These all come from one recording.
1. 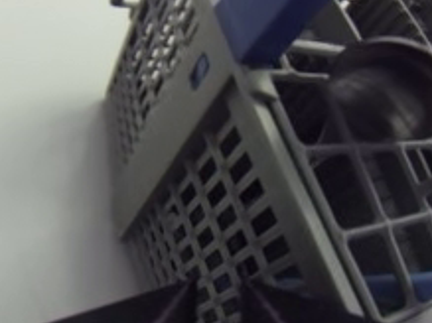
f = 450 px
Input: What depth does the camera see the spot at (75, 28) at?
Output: ~241 millimeters
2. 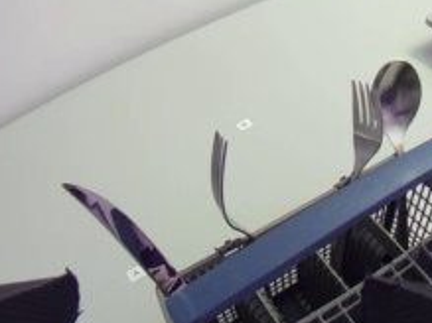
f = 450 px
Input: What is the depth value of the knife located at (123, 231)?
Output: ~277 millimeters
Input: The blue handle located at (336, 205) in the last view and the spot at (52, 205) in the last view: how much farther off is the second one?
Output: ~334 millimeters
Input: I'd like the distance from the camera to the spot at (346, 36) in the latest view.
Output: ~674 millimeters
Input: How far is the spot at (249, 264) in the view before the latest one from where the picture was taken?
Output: ~119 millimeters
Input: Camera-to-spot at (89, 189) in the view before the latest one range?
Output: ~197 millimeters
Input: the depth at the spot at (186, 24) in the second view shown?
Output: ~767 millimeters
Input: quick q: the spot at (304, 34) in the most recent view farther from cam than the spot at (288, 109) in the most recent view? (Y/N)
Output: Y
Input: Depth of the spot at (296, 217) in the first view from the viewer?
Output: ~98 millimeters
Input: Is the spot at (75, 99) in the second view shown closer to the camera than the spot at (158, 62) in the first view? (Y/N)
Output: N
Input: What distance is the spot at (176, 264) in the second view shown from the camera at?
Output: ~439 millimeters
